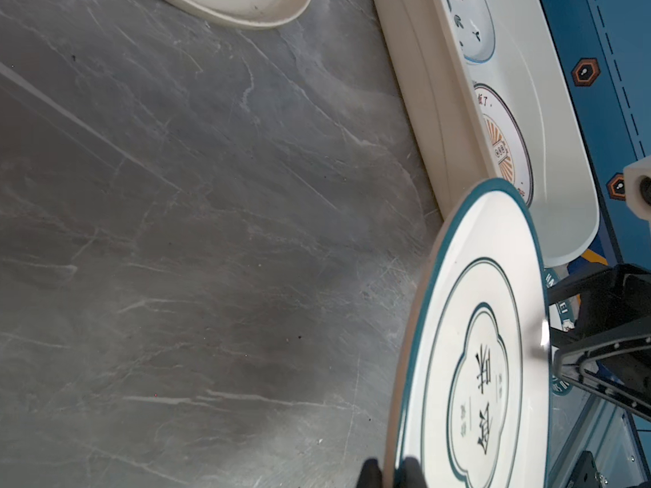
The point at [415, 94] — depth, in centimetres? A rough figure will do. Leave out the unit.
40
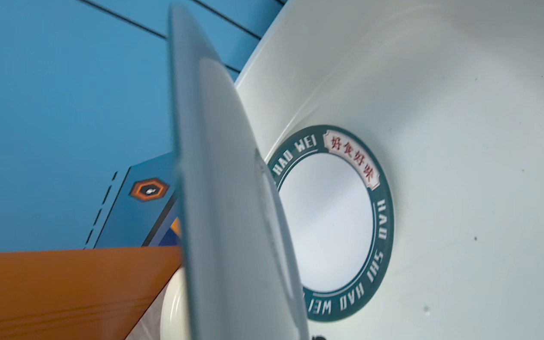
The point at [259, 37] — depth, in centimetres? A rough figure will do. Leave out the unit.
28
